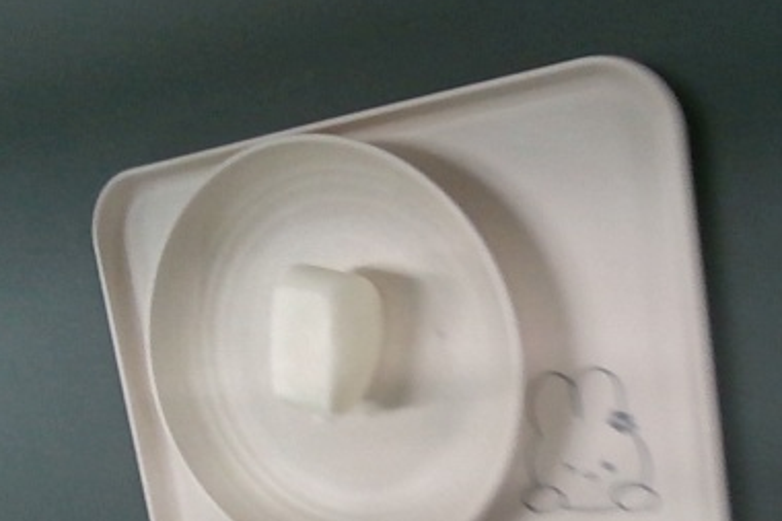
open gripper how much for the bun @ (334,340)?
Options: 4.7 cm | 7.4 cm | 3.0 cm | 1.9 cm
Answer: 4.7 cm
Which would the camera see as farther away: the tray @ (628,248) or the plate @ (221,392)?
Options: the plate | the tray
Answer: the plate
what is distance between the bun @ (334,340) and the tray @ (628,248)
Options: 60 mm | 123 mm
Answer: 123 mm
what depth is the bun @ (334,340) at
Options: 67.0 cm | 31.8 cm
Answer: 31.8 cm
